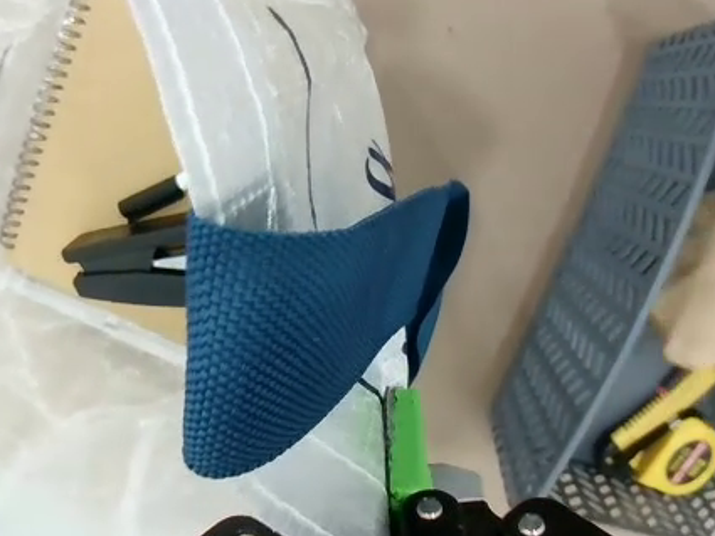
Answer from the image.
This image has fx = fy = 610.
Question: Say the depth of the spiral notebook at <58, 115>. (in cm) Leave out the unit.
Answer: 34.4

Question: Say the depth of the spot at pixel <534, 101>. (in cm) Leave out the unit.
Answer: 34.8

Question: Say the depth of the yellow tape measure at <682, 454>. (in cm) Leave out the unit.
Answer: 36.7

